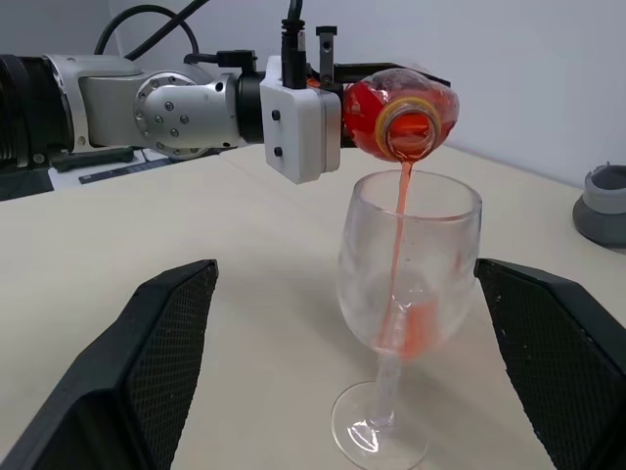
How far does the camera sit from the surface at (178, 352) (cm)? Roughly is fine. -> 7 cm
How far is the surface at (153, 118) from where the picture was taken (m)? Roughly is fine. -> 0.25 m
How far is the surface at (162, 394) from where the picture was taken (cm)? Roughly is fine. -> 7 cm
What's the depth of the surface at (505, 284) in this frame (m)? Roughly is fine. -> 0.09 m
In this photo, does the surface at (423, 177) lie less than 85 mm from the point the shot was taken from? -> no
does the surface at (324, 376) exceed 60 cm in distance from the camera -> no
